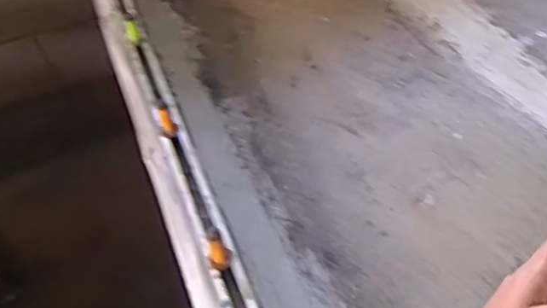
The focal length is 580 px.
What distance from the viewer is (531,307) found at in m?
0.335

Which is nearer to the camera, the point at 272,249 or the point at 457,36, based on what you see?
the point at 272,249

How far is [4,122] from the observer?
178.2cm

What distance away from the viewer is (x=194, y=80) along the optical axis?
0.793 m

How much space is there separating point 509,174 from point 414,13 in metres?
0.344

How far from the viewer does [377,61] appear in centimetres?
78.1

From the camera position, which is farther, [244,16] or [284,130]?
[244,16]

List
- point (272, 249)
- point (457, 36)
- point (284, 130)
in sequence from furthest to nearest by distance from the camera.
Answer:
point (457, 36)
point (284, 130)
point (272, 249)

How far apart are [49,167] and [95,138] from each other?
0.164 meters

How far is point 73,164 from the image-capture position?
1.999 meters

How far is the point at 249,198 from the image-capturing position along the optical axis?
64.6cm

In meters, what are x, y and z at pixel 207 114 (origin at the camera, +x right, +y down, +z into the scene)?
(-0.076, -0.050, 0.737)

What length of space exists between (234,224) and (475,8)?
0.520 meters

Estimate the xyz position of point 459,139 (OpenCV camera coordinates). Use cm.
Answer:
(22.3, -1.7, 66.8)

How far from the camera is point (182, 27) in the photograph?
0.881 metres

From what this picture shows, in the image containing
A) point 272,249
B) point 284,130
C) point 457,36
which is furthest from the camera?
point 457,36

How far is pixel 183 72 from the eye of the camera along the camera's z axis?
31.87 inches

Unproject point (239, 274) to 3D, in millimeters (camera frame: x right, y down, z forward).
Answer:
(-26, 107, 550)

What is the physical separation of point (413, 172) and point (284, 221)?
0.153 meters

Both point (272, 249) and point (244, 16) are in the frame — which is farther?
point (244, 16)

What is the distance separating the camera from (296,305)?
556mm

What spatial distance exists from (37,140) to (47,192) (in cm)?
17.6

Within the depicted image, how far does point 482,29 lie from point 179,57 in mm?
438
